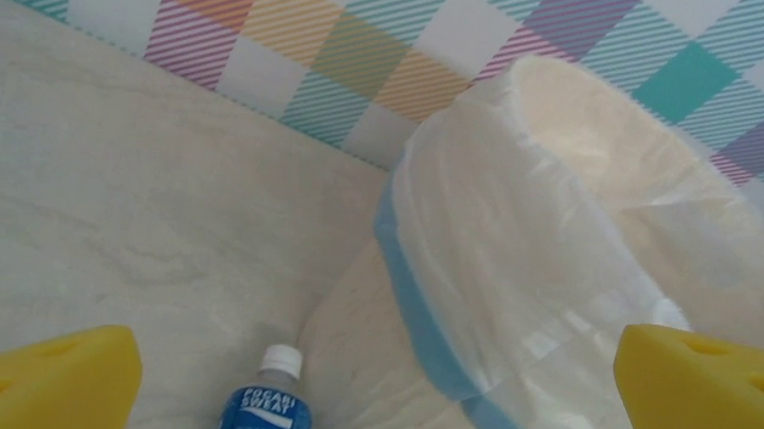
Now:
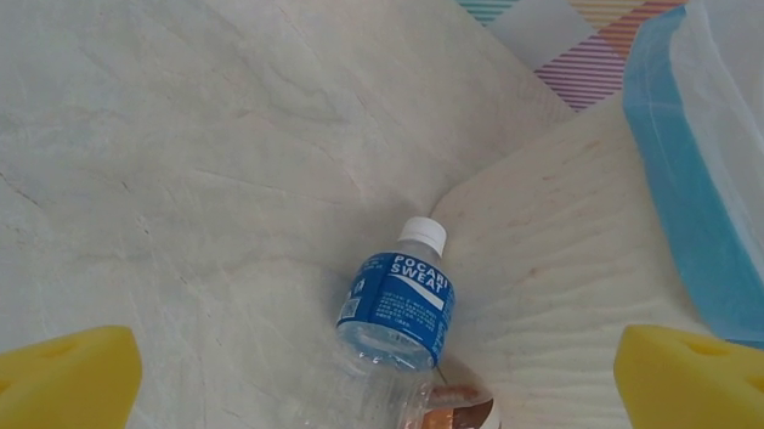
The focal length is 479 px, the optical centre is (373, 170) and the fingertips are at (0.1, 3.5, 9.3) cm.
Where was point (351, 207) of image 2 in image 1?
[219, 350]
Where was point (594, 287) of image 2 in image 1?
[387, 379]
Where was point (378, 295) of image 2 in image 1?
out of view
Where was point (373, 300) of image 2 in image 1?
out of view
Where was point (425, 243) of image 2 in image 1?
[279, 369]
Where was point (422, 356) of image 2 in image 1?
out of view
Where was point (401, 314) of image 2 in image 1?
out of view
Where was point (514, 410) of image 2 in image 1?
out of view
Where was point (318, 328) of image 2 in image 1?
out of view
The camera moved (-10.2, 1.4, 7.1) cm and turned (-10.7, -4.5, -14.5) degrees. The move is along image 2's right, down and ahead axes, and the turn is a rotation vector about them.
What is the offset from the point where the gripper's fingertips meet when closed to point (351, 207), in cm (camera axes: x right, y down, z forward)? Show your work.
Match in image 1: (219, 350)
Lens distortion: small
Without the rotation = (219, 350) rotated by (10.7, 4.5, 14.5) degrees = (238, 215)
Shift in x = 238 - 351 = -113 px
Pixels from centre = 238 - 373 = -135 px
Depth = (focal length · move right - pixels from centre · move ahead) / shift = (479 · (-10.2) - (-135) · 7.1) / (-113) = (-4885.8 - (-958.5)) / (-113) = -3927.3 / (-113) = 34.8 cm
Right of the camera = (x - centre x) · depth / focal length = (351 - 373) · 34.8 / 479 = -1.6 cm
Down from the camera = (y - centre y) · depth / focal length = (207 - 170) · 34.8 / 479 = 2.7 cm
Offset = (right, down, depth) - fingertips = (-1.6, 2.7, 34.8) - (0.1, 3.5, 9.3) = (-1.7, -0.8, 25.5) cm
Is that point where the fingertips would close? no
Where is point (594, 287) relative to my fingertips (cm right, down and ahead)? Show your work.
Match in image 1: (387, 379)
Lens distortion: small
Without the rotation = (387, 379) rotated by (10.7, 4.5, 14.5) degrees = (384, 282)
Shift in x = 384 - 594 = -210 px
Pixels from centre = 384 - 373 = 11 px
Depth = (focal length · move right - pixels from centre · move ahead) / shift = (479 · (-10.2) - 11 · 7.1) / (-210) = (-4885.8 - 78.1) / (-210) = -4963.9 / (-210) = 23.6 cm
Right of the camera ≈ 11.1 cm
Down from the camera ≈ 5.8 cm
Offset = (right, down, depth) - fingertips = (11.1, 5.8, 23.6) - (0.1, 3.5, 9.3) = (11.0, 2.3, 14.3) cm
Is that point where the fingertips would close? no
